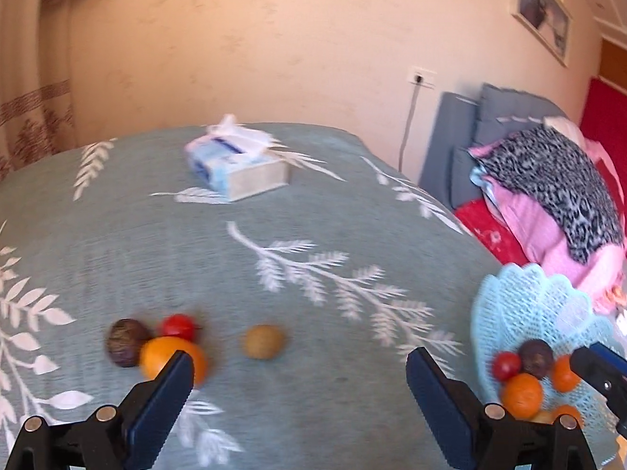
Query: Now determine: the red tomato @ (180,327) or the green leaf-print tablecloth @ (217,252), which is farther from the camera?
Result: The green leaf-print tablecloth
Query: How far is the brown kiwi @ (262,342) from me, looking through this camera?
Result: Roughly 19.9 cm
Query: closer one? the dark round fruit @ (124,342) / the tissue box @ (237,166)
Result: The dark round fruit
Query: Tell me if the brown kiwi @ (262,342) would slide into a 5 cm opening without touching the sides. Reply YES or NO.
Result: YES
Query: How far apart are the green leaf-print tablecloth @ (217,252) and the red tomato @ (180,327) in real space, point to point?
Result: Roughly 10.6 cm
